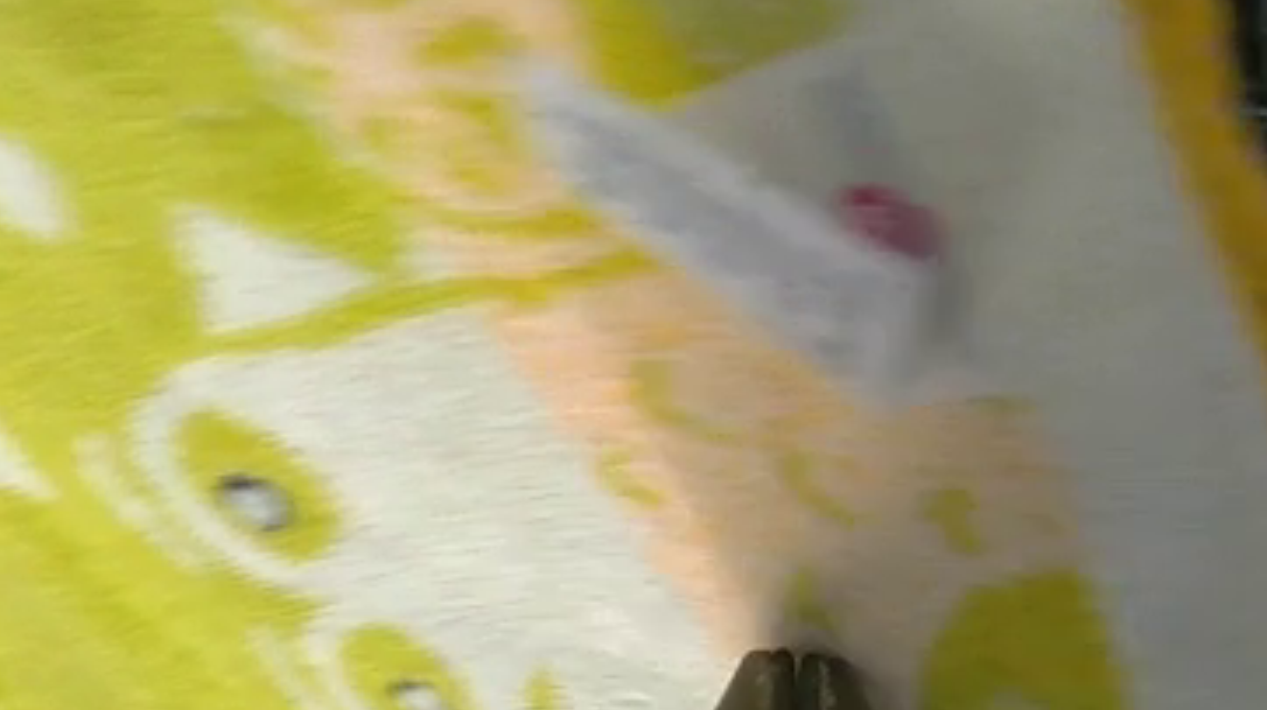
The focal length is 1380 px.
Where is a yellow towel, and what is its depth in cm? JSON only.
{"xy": [484, 190], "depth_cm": 12.4}
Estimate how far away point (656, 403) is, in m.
0.132
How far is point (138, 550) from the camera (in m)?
0.194
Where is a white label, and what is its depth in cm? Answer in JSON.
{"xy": [834, 295], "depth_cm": 11.5}
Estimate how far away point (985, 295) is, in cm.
10.9
